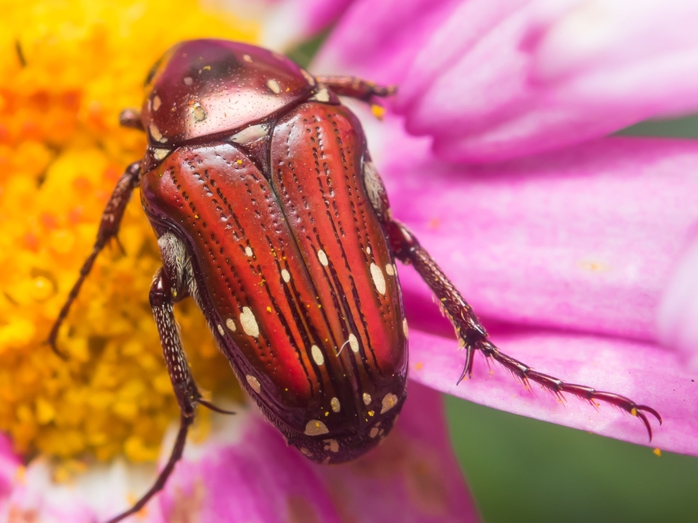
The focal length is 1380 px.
what depth is the beetle located at (286, 248) at
3.7 cm
